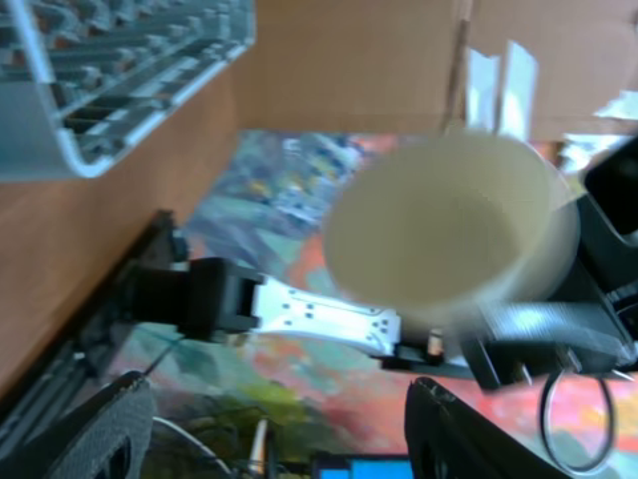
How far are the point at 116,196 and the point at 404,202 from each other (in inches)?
15.75

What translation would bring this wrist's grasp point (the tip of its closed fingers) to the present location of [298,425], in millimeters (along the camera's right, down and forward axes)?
(-64, 607, 1393)

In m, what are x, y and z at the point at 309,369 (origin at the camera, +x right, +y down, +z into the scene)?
(-0.034, 0.409, 1.365)

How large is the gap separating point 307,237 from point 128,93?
717mm

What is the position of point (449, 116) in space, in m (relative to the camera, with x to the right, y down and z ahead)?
(0.256, -0.242, 0.875)

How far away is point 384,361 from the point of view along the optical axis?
0.53 meters

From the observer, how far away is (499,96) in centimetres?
84.0

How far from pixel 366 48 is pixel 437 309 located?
0.75 metres

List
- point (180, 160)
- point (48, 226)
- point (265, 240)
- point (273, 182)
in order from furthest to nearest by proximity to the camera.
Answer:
point (265, 240) > point (273, 182) > point (180, 160) > point (48, 226)

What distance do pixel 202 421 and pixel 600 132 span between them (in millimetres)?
1405

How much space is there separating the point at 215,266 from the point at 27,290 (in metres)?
0.17

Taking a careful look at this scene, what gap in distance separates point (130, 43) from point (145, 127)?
12.9cm

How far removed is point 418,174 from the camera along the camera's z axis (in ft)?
0.64

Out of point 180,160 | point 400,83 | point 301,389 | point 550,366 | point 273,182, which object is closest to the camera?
point 550,366

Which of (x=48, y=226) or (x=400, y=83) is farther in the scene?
(x=400, y=83)

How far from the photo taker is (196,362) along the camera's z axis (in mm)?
1396

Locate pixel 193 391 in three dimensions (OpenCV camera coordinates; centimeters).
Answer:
(-43.8, 53.0, 146.7)

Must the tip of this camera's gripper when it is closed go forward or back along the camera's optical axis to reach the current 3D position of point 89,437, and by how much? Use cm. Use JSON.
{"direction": "back", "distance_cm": 3.2}

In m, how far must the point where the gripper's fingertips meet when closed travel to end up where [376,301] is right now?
0.10

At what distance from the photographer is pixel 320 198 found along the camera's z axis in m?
1.05

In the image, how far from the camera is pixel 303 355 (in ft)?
4.40

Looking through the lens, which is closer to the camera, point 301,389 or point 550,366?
point 550,366

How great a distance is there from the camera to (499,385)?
0.701 ft

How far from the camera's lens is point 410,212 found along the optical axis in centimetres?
19.1

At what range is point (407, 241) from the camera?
0.19m

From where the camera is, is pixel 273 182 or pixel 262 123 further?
pixel 273 182

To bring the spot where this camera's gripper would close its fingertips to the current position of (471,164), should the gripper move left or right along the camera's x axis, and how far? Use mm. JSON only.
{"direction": "right", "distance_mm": 74}
